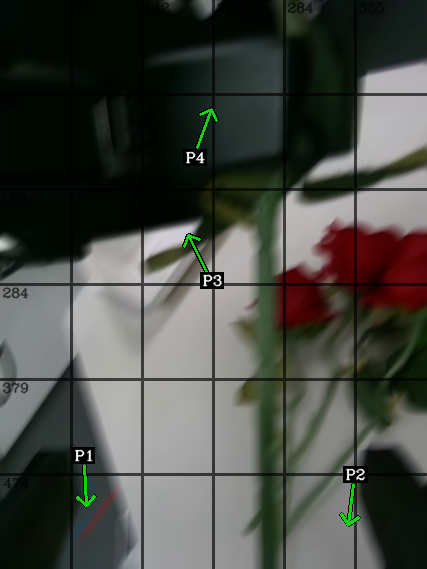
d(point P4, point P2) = 0.321 meters
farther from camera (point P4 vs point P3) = Point P3
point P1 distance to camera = 1.710 meters
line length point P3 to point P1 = 1.669 meters
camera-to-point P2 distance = 0.274 meters
